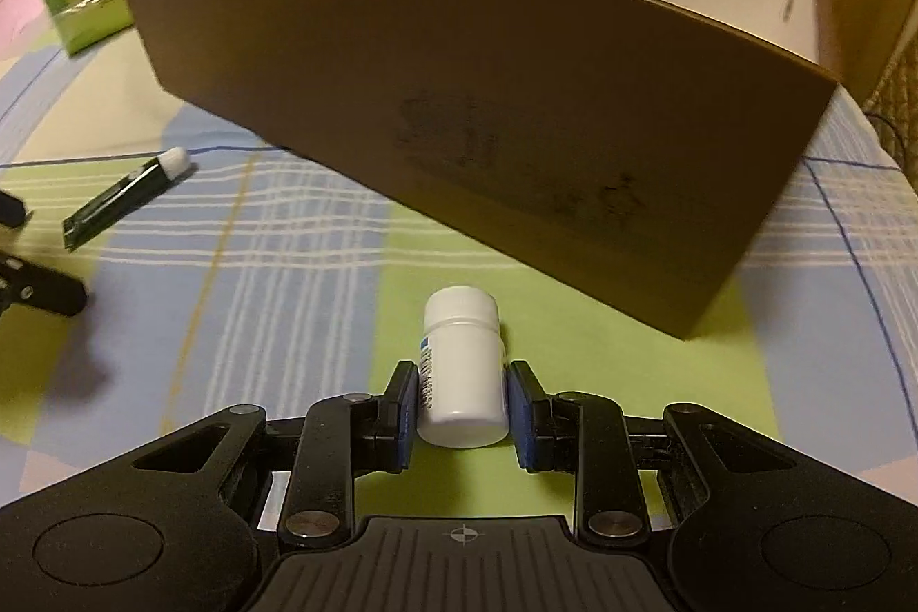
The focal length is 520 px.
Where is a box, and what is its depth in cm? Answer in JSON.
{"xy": [478, 85], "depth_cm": 15.0}
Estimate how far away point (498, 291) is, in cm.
20.0
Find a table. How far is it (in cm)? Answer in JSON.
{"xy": [298, 243], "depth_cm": 21.6}
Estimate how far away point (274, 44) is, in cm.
19.1
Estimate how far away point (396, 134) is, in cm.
19.1
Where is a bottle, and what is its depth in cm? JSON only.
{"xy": [462, 368], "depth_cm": 13.1}
